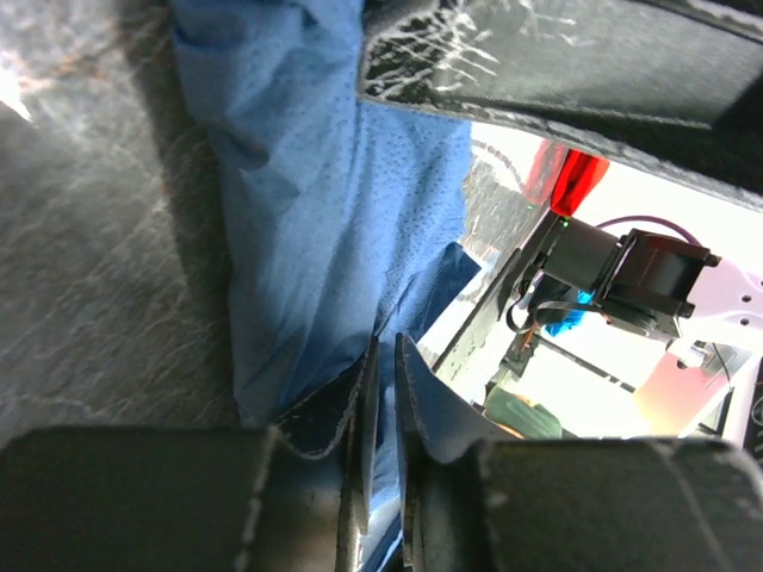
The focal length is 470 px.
Straight-line distance, gripper fingertips to the blue sheet at pixel (342, 201) (cm)? -> 7.7 cm
